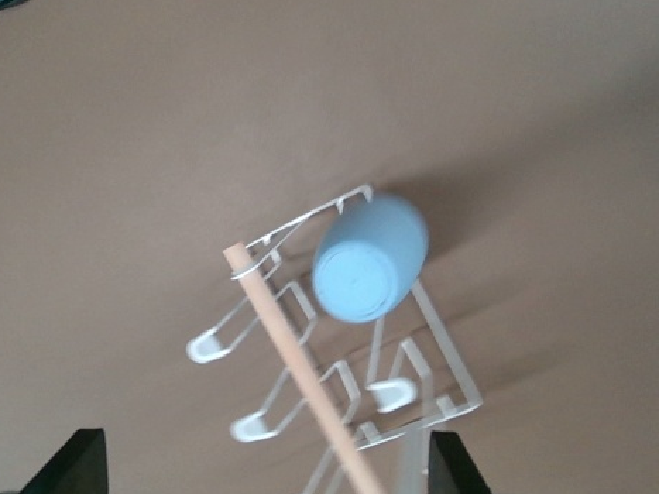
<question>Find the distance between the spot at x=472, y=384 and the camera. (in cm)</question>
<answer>About 50.5 cm from the camera.</answer>
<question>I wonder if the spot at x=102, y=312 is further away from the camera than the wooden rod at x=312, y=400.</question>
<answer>Yes.</answer>
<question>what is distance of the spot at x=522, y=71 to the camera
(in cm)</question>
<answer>43.6 cm.</answer>
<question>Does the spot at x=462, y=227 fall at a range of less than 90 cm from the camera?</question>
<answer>Yes.</answer>
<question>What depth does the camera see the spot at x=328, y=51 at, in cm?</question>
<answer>About 45.9 cm.</answer>
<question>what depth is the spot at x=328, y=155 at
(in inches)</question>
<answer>The depth is 18.9 in.</answer>
